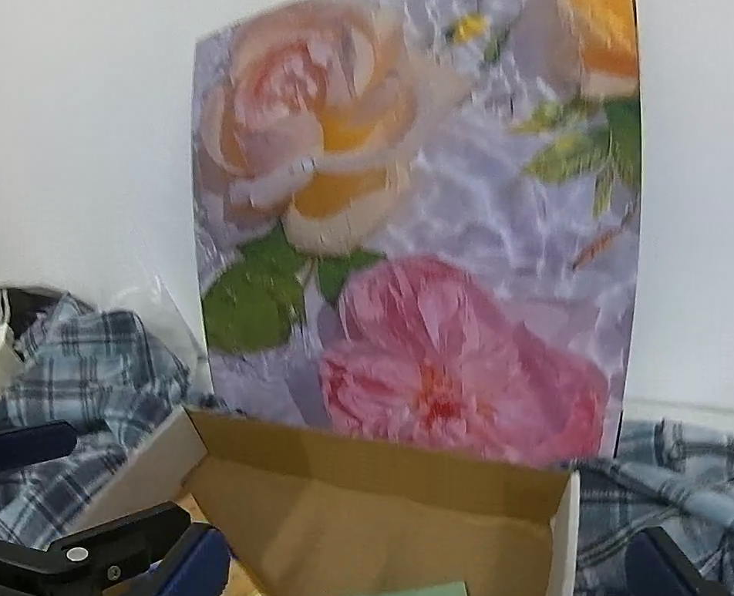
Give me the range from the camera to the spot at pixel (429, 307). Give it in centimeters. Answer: 25.8 cm
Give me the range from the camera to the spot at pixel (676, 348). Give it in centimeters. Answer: 26.3 cm
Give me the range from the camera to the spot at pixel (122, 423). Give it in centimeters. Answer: 30.2 cm
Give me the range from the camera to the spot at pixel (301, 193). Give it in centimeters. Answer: 28.7 cm
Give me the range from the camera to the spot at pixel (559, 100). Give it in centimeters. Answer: 20.7 cm
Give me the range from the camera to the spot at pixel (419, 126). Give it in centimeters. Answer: 24.3 cm
